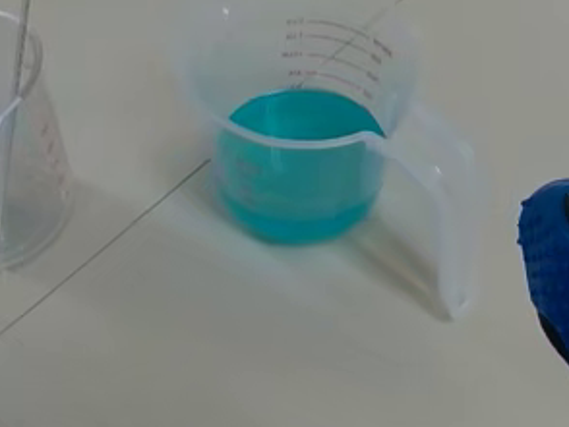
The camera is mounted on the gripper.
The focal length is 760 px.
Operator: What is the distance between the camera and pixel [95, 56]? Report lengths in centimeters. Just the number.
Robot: 42.1
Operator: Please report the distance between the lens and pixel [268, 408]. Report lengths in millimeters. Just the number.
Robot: 300
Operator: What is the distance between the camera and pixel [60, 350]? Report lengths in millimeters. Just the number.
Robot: 319
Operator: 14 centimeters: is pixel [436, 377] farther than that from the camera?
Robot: yes
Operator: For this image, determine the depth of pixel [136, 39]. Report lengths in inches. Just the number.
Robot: 16.9
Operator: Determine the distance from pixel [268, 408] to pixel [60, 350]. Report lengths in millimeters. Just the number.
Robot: 91
